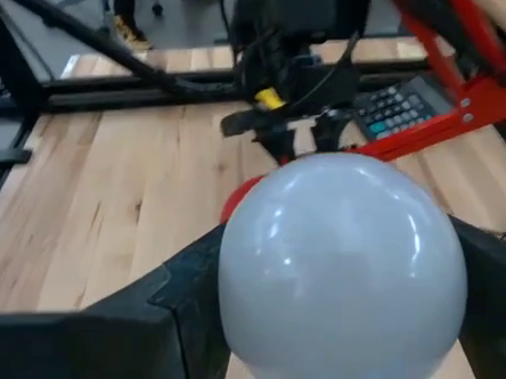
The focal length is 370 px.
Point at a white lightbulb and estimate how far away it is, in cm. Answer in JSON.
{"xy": [344, 281], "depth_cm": 7.2}
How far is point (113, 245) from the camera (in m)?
0.435
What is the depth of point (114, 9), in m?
2.072
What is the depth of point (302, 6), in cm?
32.2
